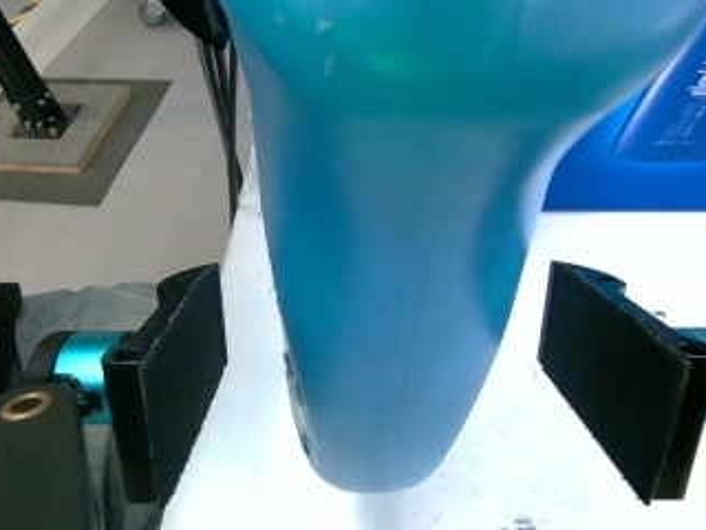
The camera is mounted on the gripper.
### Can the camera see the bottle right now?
yep

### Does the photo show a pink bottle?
nope

